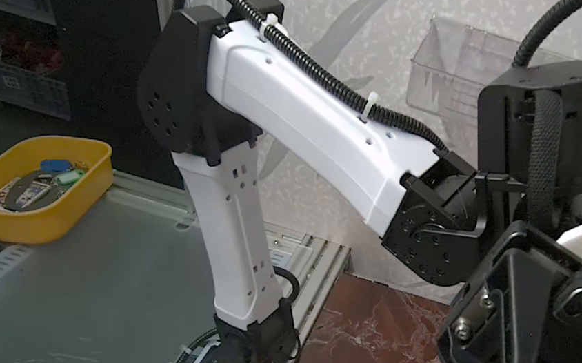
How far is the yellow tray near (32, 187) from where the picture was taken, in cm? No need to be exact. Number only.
96
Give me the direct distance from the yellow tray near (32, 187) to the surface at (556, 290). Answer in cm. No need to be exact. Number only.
95
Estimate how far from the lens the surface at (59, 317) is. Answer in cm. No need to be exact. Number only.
75
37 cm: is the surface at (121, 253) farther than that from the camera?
Yes
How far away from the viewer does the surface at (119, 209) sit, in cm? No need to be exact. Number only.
96
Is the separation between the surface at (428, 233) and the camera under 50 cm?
Yes
